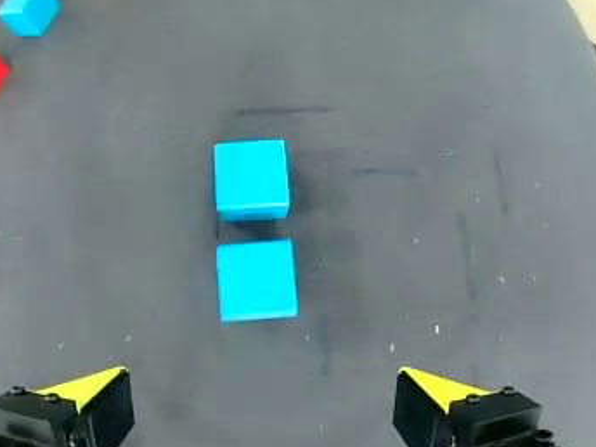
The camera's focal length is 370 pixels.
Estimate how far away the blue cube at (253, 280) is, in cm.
14.6
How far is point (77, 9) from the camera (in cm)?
19.6
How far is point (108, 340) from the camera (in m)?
0.17
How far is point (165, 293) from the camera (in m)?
0.17
